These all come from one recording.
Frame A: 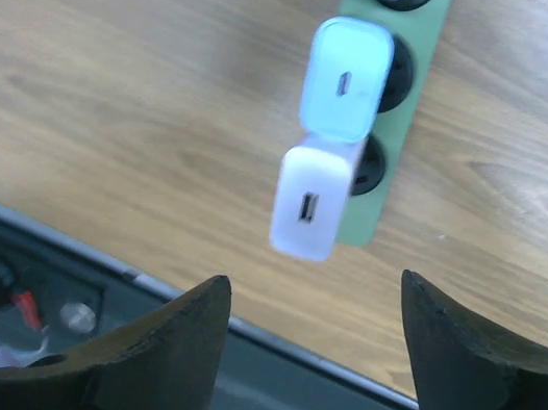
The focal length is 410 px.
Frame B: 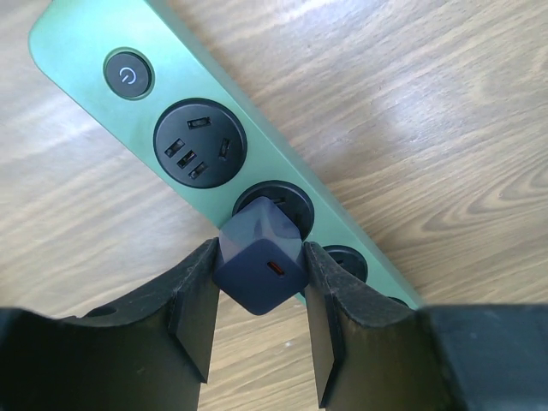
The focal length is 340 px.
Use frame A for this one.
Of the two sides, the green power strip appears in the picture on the right.
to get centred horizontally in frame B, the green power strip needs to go right.
